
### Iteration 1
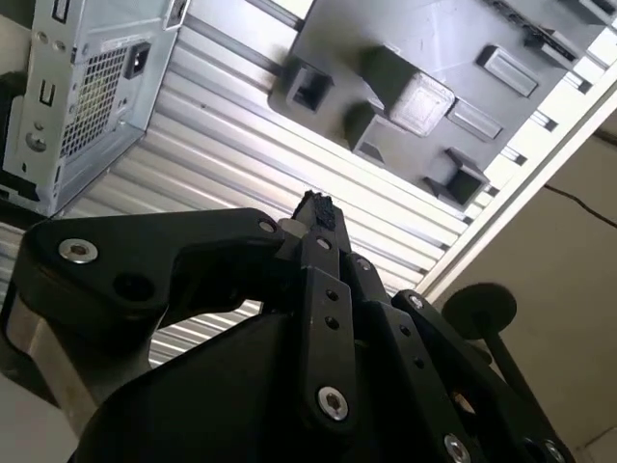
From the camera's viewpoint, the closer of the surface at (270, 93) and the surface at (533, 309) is the surface at (270, 93).
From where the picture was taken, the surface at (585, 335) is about 1732 mm away.
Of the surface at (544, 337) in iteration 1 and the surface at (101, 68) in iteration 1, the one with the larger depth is the surface at (544, 337) in iteration 1.

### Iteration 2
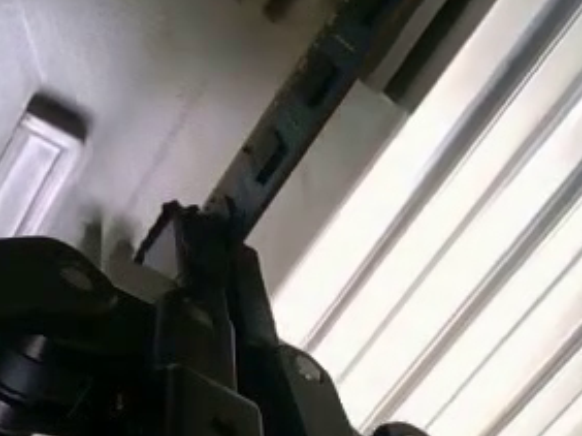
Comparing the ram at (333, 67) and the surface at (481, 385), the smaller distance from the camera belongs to the ram at (333, 67).
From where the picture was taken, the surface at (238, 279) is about 143 mm away.
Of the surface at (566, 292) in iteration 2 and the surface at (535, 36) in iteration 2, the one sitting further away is the surface at (566, 292) in iteration 2.
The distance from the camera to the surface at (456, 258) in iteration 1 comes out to 447 mm.

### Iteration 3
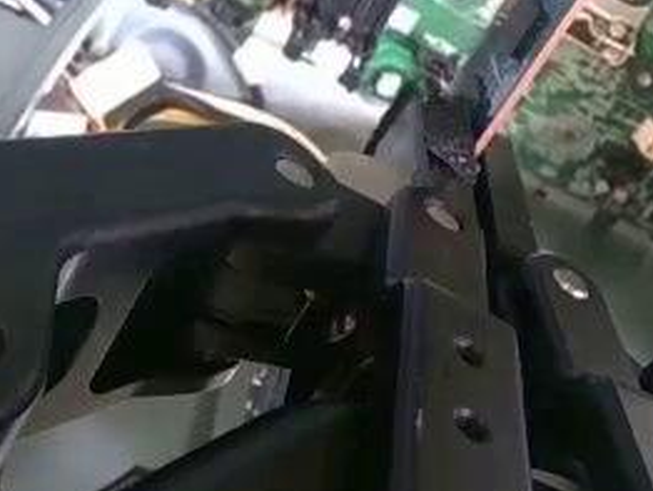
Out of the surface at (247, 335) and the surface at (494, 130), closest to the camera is the surface at (247, 335).
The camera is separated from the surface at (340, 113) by 351 mm.

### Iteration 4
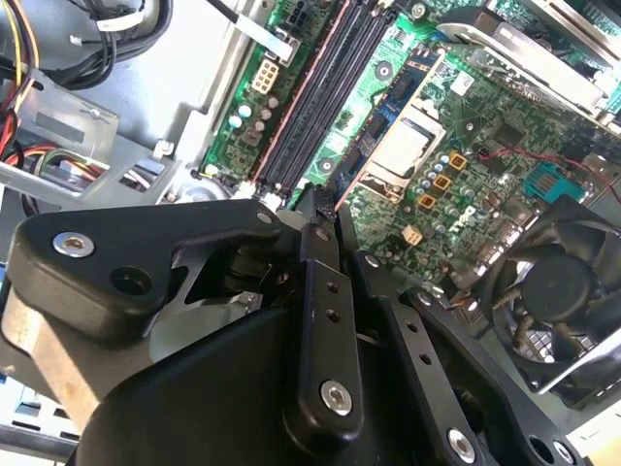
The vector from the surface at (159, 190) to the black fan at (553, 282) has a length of 248 mm.
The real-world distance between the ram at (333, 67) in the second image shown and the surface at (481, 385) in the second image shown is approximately 172 mm.
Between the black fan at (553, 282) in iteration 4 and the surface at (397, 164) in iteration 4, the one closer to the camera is the black fan at (553, 282) in iteration 4.
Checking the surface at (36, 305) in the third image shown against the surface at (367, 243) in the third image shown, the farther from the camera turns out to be the surface at (367, 243) in the third image shown.
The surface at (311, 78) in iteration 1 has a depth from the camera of 313 mm.
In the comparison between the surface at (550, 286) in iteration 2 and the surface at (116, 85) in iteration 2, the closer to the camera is the surface at (116, 85) in iteration 2.
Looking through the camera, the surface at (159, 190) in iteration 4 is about 240 mm away.
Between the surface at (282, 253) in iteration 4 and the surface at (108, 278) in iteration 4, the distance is 53 mm.
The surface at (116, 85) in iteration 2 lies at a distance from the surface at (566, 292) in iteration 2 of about 159 mm.
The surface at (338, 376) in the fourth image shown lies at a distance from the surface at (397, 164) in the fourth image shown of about 233 mm.
